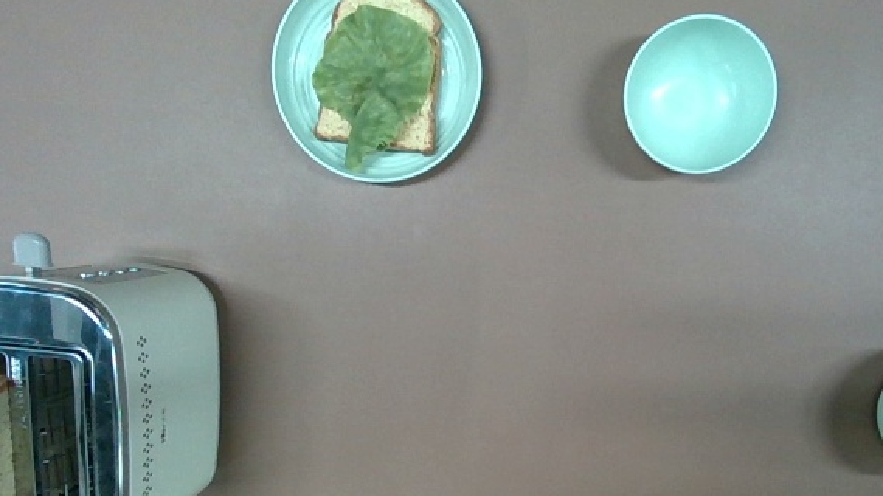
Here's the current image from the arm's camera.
Which way does the green bowl at <702, 86> need to move, left or right, to be horizontally centred in the photo?
Answer:
left
With an aperture of 0.2 metres, is the gripper wide enough for the green bowl at <702, 86>?
Answer:
yep
